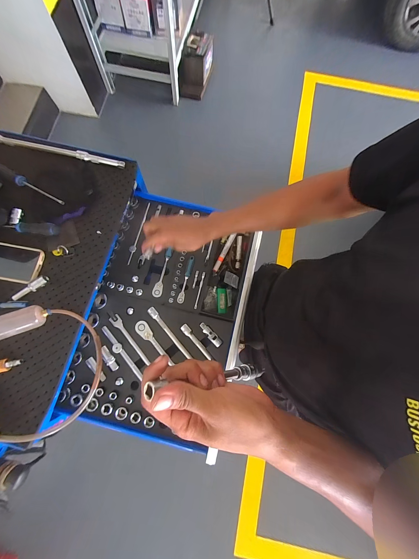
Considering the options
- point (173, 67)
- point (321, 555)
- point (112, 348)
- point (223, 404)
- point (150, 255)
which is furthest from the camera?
point (173, 67)

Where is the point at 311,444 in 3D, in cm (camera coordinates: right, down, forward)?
(10.9, 17.8, 23.7)

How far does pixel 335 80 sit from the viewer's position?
1.92 m

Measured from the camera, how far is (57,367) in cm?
45.2

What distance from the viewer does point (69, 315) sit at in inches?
18.41

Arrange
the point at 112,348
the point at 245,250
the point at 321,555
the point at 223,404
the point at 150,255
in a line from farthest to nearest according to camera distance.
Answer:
1. the point at 321,555
2. the point at 245,250
3. the point at 112,348
4. the point at 150,255
5. the point at 223,404

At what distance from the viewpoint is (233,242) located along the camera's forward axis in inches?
24.98

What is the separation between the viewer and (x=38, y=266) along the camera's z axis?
1.601 feet

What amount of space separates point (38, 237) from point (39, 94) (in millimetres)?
1962

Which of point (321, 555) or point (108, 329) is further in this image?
point (321, 555)

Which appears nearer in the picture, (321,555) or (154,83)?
(321,555)

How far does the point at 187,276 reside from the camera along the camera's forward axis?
58.7cm

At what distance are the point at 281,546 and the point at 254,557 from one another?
153 millimetres

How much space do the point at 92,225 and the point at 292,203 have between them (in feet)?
1.49

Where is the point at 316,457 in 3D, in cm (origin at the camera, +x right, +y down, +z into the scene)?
(11.2, 18.7, 23.1)

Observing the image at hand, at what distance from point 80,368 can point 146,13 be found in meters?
2.18

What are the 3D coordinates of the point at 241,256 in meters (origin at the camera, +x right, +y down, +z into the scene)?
(0.087, -0.062, 0.620)

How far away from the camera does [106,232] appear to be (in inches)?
20.81

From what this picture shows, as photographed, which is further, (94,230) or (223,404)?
(94,230)

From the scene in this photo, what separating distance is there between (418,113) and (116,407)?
2967 mm

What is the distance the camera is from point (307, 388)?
1.098ft

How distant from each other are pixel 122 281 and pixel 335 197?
0.51 meters

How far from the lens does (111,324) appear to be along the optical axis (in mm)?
554
